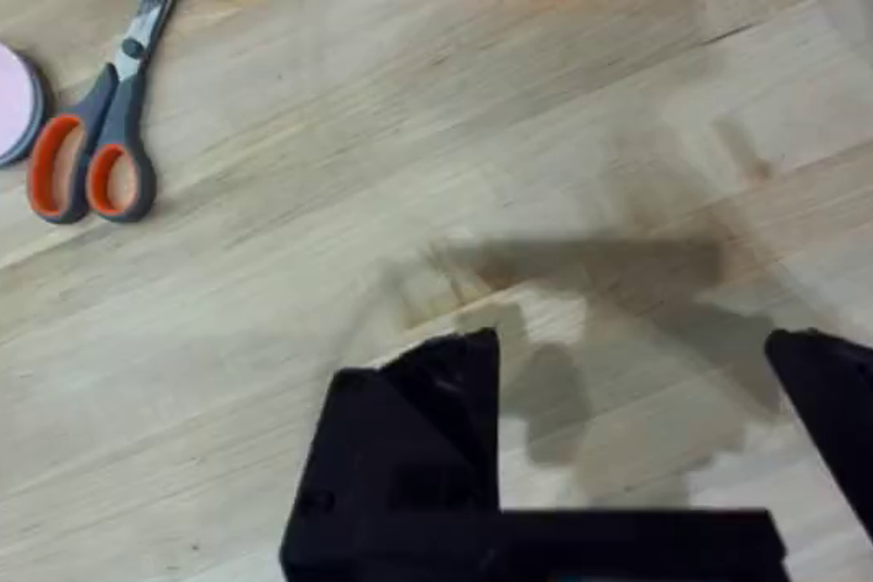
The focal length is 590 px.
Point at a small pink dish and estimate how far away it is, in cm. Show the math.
Location: (5, 100)
Endpoints: (13, 51), (13, 162)
Size in the image = 162 - 51 = 111 px
True size ~ 6.8 cm
Depth = focal length * true size / size in the image = 590 * 6.8 / 111 = 36.1 cm
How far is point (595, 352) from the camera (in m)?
0.359
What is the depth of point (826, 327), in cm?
35.0
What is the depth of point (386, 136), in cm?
37.0
